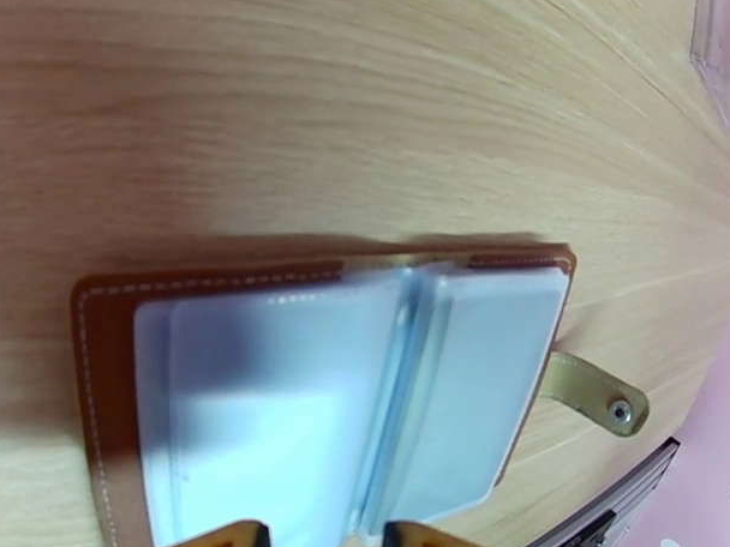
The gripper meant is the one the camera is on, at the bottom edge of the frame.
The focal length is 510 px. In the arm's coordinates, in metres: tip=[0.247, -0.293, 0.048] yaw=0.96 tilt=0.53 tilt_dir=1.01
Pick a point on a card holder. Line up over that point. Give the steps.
Card holder: at (108, 398)
Going straight down, the gripper lands at: (262, 452)
Gap right in the image ~ -0.030 m
Gap up in the image ~ 0.023 m
Image right, in the arm's axes = (cos(yaw), sin(yaw)) = (cos(0.96), sin(0.96)) = (0.574, 0.819)
Image up, in the arm's axes = (-sin(yaw), cos(yaw)) = (-0.819, 0.574)
Move = gap right * image right + gap up * image up = -0.030 * (0.574, 0.819) + 0.023 * (-0.819, 0.574) = (-0.036, -0.011) m
Goal = tip + move = (0.247, -0.293) + (-0.036, -0.011) = (0.211, -0.304) m
Distance to move = sqrt((-0.036)**2 + (-0.011)**2) = 0.038 m
Lined up already (within 0.02 m)? 0.038 >= 0.02, so no
